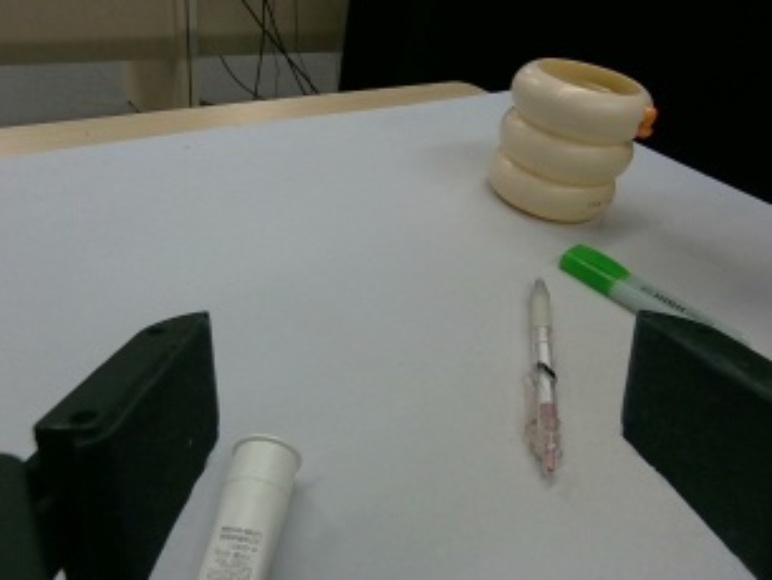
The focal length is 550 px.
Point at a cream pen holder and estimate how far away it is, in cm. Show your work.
Position in the image: (576, 119)
Edge pixels: (503, 123), (630, 158)
Size in the image = sqrt((630 - 503)^2 + (158 - 123)^2) = 132 px
True size: about 9.5 cm
Depth = focal length * true size / size in the image = 550 * 9.5 / 132 = 39.6 cm
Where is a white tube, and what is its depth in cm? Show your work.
Position in the image: (258, 487)
Edge pixels: (217, 516), (277, 533)
Size in the image = sqrt((277 - 217)^2 + (533 - 516)^2) = 62 px
True size: about 2.1 cm
Depth = focal length * true size / size in the image = 550 * 2.1 / 62 = 18.6 cm
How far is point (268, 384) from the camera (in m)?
0.251
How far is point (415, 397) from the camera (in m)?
0.260
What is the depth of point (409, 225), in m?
0.386
